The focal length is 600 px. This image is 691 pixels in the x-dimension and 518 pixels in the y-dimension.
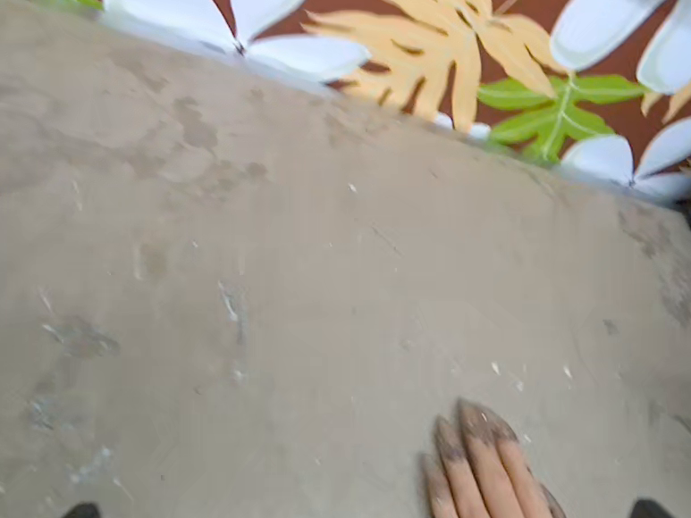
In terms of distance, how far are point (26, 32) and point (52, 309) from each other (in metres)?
0.21

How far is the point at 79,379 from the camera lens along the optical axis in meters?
0.31

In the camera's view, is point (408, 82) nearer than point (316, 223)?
No

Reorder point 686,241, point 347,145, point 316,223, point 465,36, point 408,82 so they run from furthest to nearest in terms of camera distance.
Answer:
point 686,241
point 408,82
point 465,36
point 347,145
point 316,223

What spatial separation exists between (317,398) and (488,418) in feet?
0.39

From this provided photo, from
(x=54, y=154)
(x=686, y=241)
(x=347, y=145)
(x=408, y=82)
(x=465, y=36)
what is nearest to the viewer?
(x=54, y=154)

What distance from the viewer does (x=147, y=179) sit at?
1.287 ft

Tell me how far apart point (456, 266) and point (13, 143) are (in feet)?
1.04

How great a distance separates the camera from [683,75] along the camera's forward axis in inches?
23.93

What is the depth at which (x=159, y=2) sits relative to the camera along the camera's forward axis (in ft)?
1.61

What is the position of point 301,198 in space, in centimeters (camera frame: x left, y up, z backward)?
(3.1, 4.4, -44.4)

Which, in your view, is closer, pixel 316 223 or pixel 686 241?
pixel 316 223

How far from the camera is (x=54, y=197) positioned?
355 mm

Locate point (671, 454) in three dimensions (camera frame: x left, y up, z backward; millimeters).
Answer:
(-255, -140, -471)

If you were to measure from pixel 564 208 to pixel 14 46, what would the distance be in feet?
1.63

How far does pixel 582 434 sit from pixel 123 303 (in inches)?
12.75

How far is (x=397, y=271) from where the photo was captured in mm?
446

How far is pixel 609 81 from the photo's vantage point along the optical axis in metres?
0.61

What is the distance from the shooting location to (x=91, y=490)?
285mm

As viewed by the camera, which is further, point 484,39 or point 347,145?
point 484,39

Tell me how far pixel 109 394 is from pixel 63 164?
142 millimetres

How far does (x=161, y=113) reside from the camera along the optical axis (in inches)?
16.86

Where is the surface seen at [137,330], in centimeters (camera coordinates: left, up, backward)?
(11.1, -3.4, -33.4)
